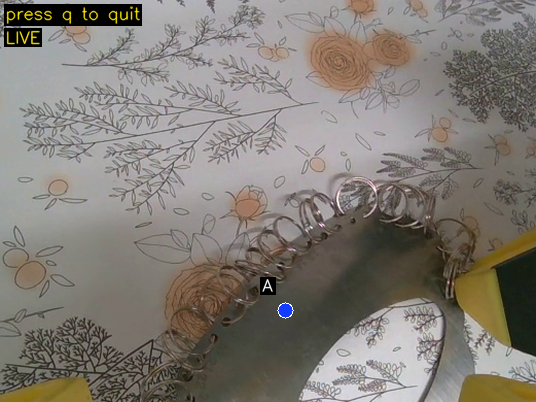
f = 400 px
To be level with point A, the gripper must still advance nine centimetres.
